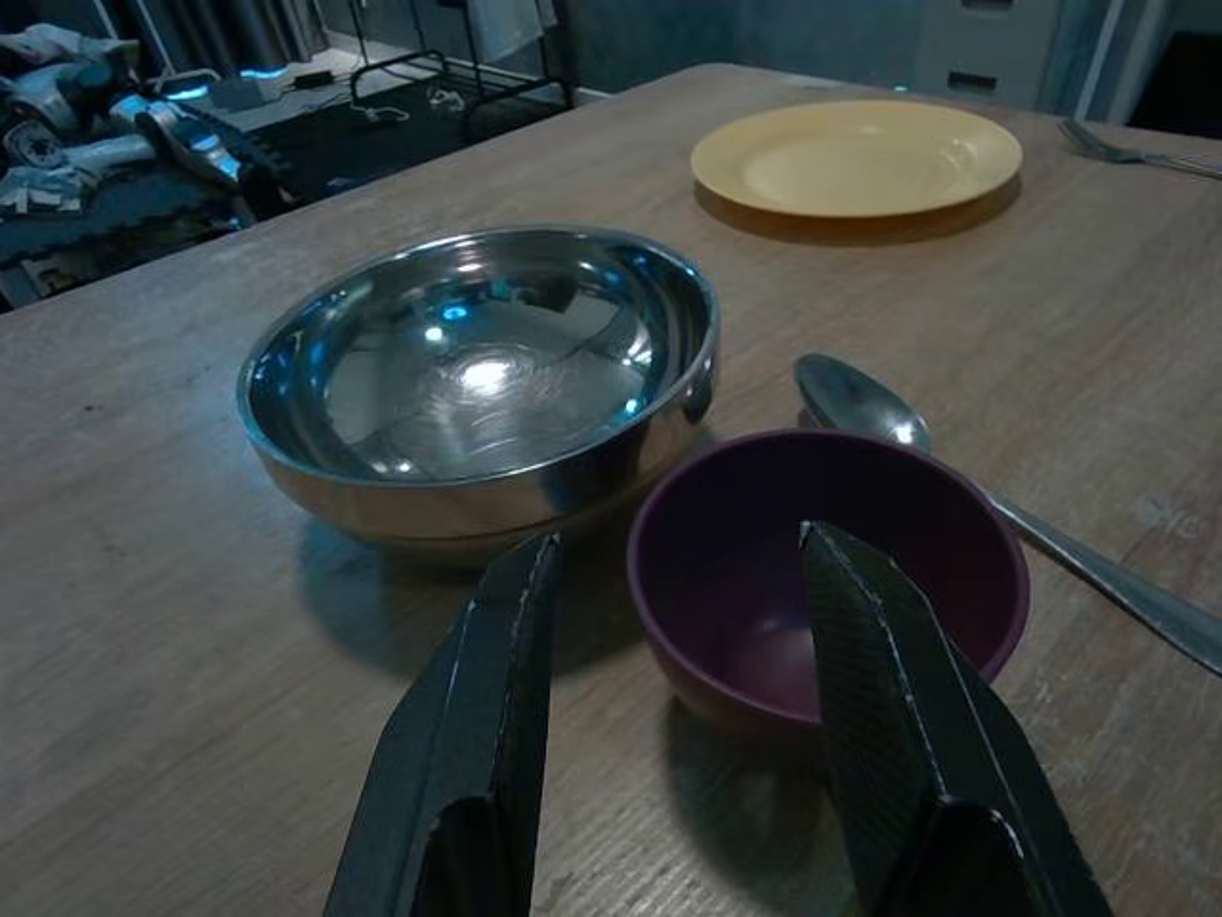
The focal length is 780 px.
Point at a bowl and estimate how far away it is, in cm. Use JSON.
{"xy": [478, 392], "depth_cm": 31.5}
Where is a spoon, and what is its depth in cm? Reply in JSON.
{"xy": [842, 396], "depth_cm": 31.9}
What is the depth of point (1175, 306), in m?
0.359
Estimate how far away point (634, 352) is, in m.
0.310
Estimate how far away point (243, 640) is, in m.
0.261
